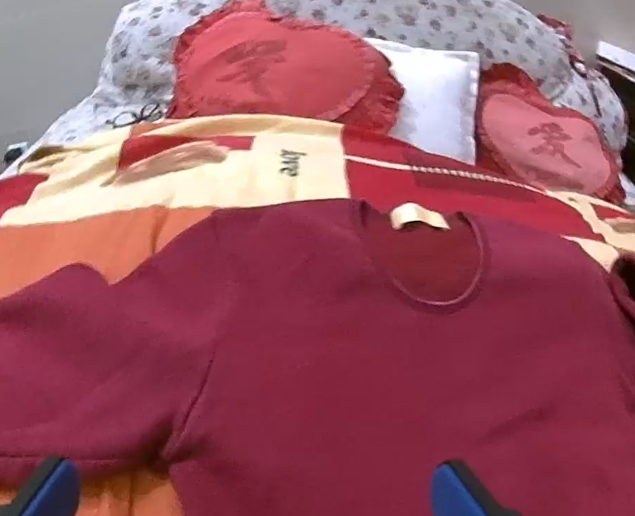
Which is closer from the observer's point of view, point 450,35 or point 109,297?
point 109,297

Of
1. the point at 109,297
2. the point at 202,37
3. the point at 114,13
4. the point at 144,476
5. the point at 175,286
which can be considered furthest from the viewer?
the point at 114,13

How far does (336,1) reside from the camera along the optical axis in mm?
811

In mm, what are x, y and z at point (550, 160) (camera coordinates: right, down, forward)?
(504, -228, 805)

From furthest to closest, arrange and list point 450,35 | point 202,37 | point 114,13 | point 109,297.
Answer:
point 114,13
point 450,35
point 202,37
point 109,297

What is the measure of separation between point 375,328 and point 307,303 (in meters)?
0.05

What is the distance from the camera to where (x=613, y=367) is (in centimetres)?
27.1

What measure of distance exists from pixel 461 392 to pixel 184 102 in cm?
70.2

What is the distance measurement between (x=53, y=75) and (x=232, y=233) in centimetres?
120.6

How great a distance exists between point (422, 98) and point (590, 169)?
1.357 ft

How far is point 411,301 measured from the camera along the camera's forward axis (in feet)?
0.97

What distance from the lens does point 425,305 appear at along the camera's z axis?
11.64 inches

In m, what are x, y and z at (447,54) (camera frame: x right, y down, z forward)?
(0.296, -0.454, 0.832)

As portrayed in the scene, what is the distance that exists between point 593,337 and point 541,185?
631 mm

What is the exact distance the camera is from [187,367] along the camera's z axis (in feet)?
0.73

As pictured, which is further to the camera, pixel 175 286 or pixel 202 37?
pixel 202 37

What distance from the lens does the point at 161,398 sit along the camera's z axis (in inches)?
8.14

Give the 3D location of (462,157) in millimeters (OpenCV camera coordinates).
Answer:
(294, -210, 810)

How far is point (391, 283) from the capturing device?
11.92 inches

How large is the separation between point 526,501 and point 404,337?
0.14 m

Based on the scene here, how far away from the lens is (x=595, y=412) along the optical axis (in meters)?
0.25

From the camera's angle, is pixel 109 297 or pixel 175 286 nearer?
pixel 109 297

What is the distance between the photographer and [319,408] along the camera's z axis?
22.9 cm
